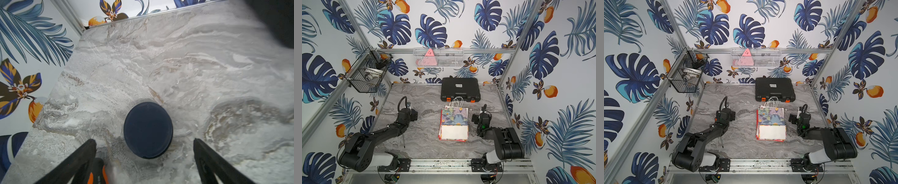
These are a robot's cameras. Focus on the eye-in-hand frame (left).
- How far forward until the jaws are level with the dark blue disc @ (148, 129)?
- Approx. 5.1 centimeters
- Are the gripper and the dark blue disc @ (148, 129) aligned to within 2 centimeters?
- Nope
